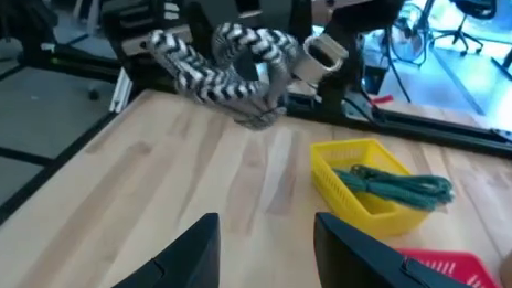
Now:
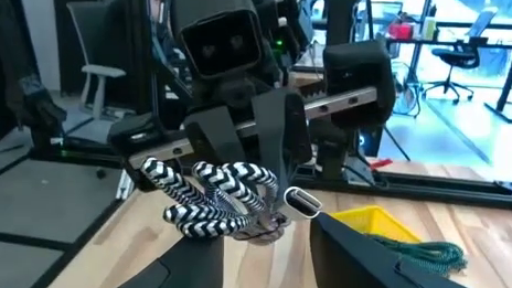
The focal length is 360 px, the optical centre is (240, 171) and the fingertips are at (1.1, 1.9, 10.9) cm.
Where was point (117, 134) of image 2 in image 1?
[108, 12]
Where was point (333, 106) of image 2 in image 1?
[341, 0]
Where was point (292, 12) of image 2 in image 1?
out of view
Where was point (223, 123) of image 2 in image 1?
[226, 6]
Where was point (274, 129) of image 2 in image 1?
[279, 13]
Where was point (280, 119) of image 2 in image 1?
[287, 4]
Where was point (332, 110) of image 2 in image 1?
[339, 5]
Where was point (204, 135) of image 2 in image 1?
[205, 16]
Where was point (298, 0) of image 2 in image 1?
out of view
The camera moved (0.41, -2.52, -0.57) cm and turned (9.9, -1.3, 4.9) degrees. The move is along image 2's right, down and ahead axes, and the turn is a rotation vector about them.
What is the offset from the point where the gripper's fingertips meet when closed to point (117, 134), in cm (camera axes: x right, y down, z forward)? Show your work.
In image 1: (108, 12)
Lens distortion: small
With the camera's turn undone = (108, 12) rotated by (-9.9, 1.3, -4.9) degrees = (114, 93)
Shift in y = 93 - 134 = -41 px
Pixels from centre = 93 - 171 = -78 px
Depth = (focal length * move down - pixels from centre * move ahead) / shift = (360 * (-2.52) - (-78) * (-0.57)) / (-41) = (-907.2 - 44.46) / (-41) = -951.66 / (-41) = 23.2 cm
Right of the camera = (x - centre x) * depth / focal length = (117 - 240) * 23.2 / 360 = -7.9 cm
Down from the camera = (y - centre y) * depth / focal length = (134 - 171) * 23.2 / 360 = -2.4 cm
From the fingertips = (right, down, depth) - fingertips = (-7.9, -2.4, 23.2) - (1.1, 1.9, 10.9) = (-9.0, -4.3, 12.3) cm
Would closing now pinch that exact spot? no
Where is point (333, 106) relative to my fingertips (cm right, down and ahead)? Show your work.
In image 1: (341, 0)
Lens distortion: small
With the camera's turn undone = (341, 0) rotated by (-9.9, 1.3, -4.9) degrees = (331, 63)
Shift in y = 63 - 106 = -43 px
Pixels from centre = 63 - 171 = -108 px
Depth = (focal length * move down - pixels from centre * move ahead) / shift = (360 * (-2.52) - (-108) * (-0.57)) / (-43) = (-907.2 - 61.56) / (-43) = -968.76 / (-43) = 22.5 cm
Right of the camera = (x - centre x) * depth / focal length = (333 - 240) * 22.5 / 360 = 5.8 cm
Down from the camera = (y - centre y) * depth / focal length = (106 - 171) * 22.5 / 360 = -4.1 cm
From the fingertips = (right, down, depth) - fingertips = (5.8, -4.1, 22.5) - (1.1, 1.9, 10.9) = (4.7, -6.0, 11.6) cm
Would closing now pinch that exact spot? no
